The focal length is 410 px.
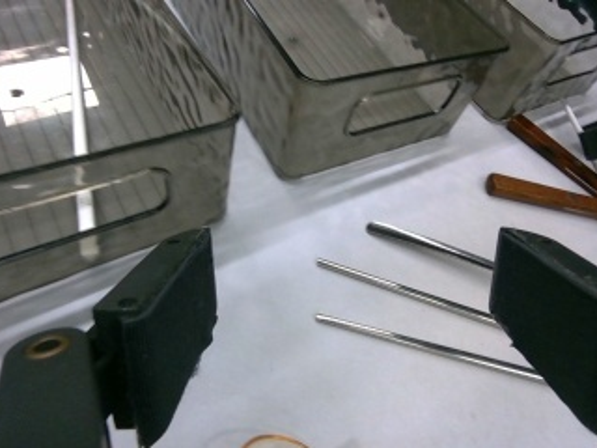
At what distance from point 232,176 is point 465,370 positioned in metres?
0.170

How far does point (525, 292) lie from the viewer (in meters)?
0.084

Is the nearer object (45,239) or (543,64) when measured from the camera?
(45,239)

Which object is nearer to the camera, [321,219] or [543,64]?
[321,219]

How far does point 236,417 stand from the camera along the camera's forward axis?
176 millimetres

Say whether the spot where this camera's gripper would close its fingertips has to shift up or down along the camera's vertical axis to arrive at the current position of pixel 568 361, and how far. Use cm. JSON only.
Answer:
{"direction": "down", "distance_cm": 1.8}

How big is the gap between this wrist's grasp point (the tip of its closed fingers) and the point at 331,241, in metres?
0.122

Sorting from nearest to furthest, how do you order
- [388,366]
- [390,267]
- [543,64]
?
1. [388,366]
2. [390,267]
3. [543,64]

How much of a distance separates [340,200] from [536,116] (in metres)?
0.219

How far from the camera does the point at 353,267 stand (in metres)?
0.228

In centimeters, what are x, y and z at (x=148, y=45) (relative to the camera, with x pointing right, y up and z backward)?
(-8.9, 10.7, -24.7)

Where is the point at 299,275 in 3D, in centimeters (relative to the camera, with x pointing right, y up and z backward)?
(0.1, -2.8, -21.9)

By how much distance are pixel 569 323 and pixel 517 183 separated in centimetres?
23.4

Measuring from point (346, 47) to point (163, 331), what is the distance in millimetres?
324

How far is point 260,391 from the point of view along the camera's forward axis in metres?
0.184

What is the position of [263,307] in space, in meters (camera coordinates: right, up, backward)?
(-0.017, -0.042, -0.206)

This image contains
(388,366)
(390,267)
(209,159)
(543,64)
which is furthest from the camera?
(543,64)

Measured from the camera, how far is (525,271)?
83 mm

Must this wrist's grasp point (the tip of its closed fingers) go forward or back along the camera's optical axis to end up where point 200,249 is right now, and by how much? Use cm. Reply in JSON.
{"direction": "back", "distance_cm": 2.3}

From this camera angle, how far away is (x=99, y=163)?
0.482 ft

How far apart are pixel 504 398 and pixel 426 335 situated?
0.050 metres

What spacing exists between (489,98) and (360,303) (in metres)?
0.217

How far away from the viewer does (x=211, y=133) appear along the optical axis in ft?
0.541

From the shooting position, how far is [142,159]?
157mm

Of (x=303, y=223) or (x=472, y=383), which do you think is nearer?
(x=472, y=383)

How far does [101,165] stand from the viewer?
0.148 m

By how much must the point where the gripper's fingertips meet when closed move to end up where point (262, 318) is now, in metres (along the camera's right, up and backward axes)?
(-0.034, -0.039, -0.090)
